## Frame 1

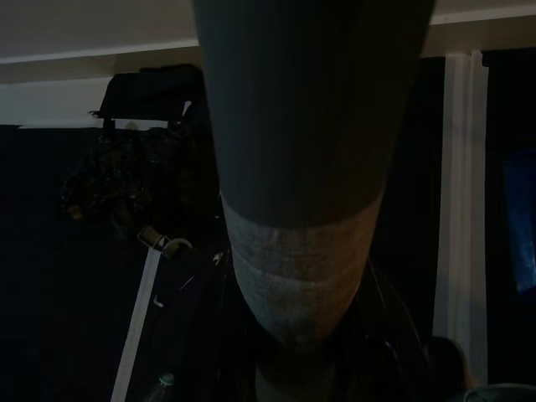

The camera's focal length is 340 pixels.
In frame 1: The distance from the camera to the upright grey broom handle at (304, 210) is 55 mm.
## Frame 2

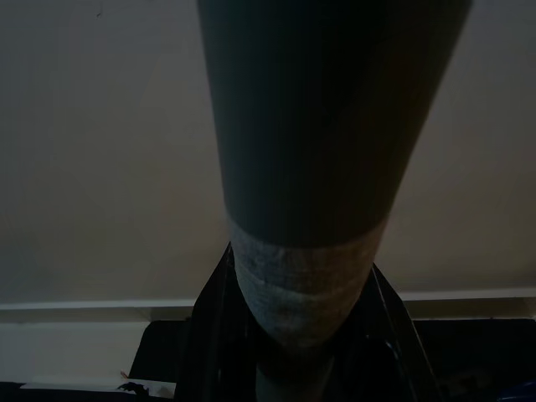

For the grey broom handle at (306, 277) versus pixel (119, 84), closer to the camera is the grey broom handle at (306, 277).
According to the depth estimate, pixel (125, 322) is 811 mm from the camera.
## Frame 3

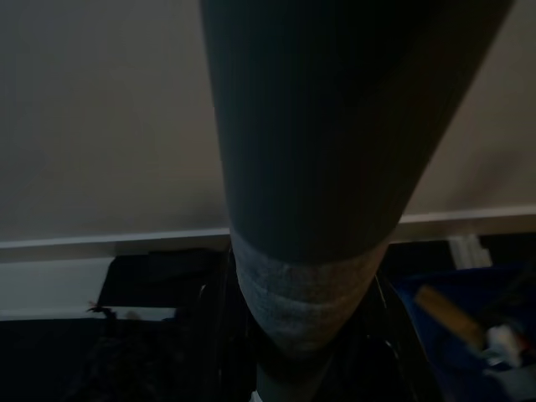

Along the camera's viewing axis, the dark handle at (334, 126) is 45 mm out.
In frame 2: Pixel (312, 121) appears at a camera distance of 48 mm.
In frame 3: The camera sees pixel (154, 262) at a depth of 811 mm.
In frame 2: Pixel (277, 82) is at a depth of 45 mm.
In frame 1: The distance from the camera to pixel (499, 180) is 592 mm.
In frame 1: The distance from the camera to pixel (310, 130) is 48 mm.
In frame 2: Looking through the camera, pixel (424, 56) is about 43 mm away.
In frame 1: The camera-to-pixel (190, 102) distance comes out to 811 mm.
